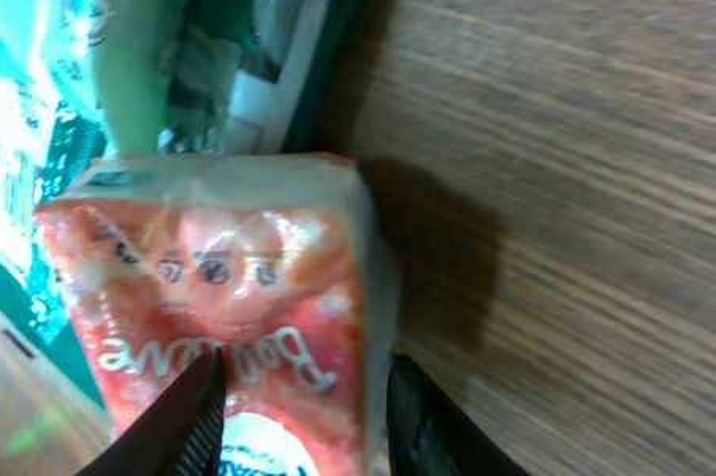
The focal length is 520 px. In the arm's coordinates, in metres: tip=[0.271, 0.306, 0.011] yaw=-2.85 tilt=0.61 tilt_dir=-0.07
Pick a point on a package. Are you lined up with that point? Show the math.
Package: pixel (217, 252)
Spot straight below the gripper: (304, 378)
Error right in the picture ≈ -0.007 m
Error up in the picture ≈ 0.027 m
Picture right, in the arm's axes = (cos(yaw), sin(yaw)) = (cos(-2.85), sin(-2.85)) = (-0.958, -0.287)
Picture up, in the arm's axes = (-sin(yaw), cos(yaw)) = (0.287, -0.958)
Move = error right × picture right + error up × picture up = -0.007 × (-0.958, -0.287) + 0.027 × (0.287, -0.958) = (0.014, -0.024) m
Goal = tip + move = (0.271, 0.306) + (0.014, -0.024) = (0.285, 0.282) m
Distance to move = √(0.014² + (-0.024)²) = 0.028 m
Lined up (within 0.02 m)? 0.028 ≥ 0.02, so no
